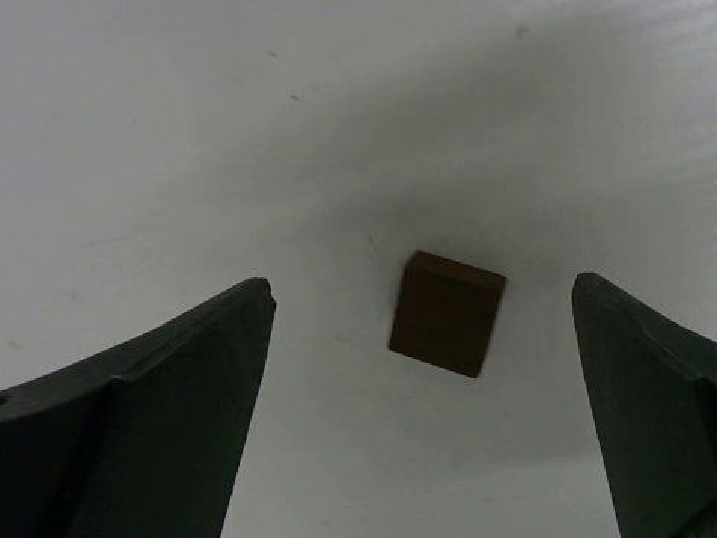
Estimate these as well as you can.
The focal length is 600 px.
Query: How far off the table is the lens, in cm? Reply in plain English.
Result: The camera is at 17.2 cm.
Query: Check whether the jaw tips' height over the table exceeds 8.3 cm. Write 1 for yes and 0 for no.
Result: 0
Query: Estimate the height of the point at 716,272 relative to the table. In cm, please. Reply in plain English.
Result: Its height is 0.0 cm.
